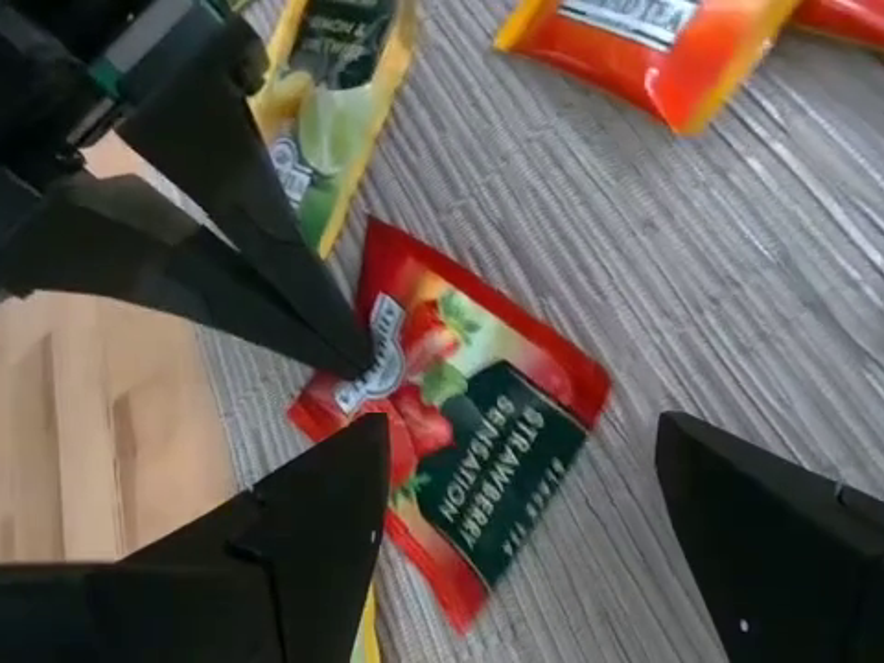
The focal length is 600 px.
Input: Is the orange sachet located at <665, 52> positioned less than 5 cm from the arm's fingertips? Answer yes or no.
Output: No.
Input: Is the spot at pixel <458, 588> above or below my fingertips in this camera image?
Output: Below.
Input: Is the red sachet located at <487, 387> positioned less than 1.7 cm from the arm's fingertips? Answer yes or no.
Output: No.
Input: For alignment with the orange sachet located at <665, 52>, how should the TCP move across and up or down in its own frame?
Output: Right by 2.7 cm, up by 6.6 cm.
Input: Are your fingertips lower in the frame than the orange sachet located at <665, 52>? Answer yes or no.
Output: Yes.
